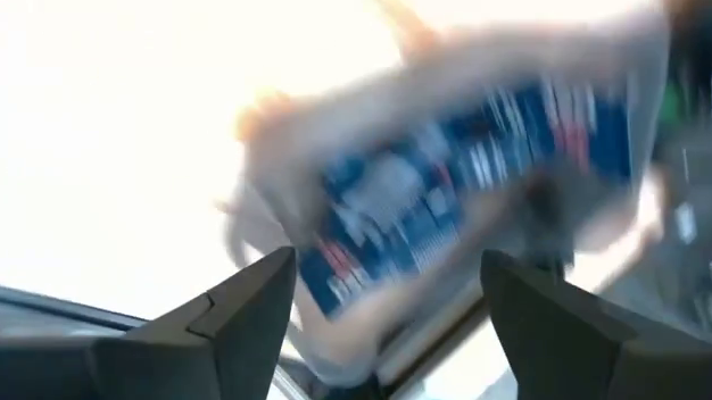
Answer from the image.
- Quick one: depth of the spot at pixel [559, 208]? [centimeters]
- approx. 21.9 cm
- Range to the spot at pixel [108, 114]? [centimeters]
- approx. 17.6 cm
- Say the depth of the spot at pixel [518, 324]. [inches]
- approx. 3.4 in
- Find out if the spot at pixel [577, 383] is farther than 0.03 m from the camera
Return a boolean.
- true
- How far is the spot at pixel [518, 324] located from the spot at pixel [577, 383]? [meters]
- approx. 0.020 m
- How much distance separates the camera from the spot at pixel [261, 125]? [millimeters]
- approx. 200 mm
